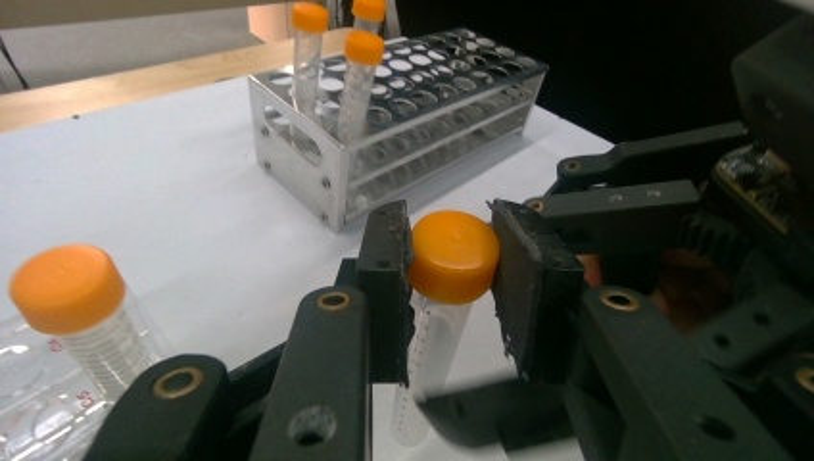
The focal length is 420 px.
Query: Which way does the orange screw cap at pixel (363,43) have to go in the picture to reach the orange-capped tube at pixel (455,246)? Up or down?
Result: Down.
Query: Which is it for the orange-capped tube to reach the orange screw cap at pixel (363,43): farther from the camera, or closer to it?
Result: Farther.
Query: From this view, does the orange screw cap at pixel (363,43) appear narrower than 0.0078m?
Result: No.
